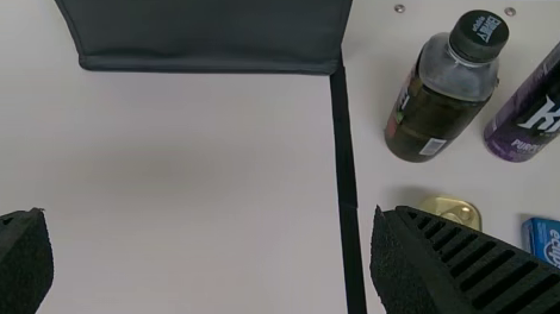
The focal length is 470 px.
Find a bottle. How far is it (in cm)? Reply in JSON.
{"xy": [452, 81], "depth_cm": 38.5}
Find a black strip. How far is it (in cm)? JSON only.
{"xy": [341, 113], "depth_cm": 52.4}
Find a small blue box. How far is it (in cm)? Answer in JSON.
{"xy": [547, 238], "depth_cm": 43.3}
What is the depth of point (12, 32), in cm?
56.7
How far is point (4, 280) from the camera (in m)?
0.089
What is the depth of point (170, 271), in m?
0.446
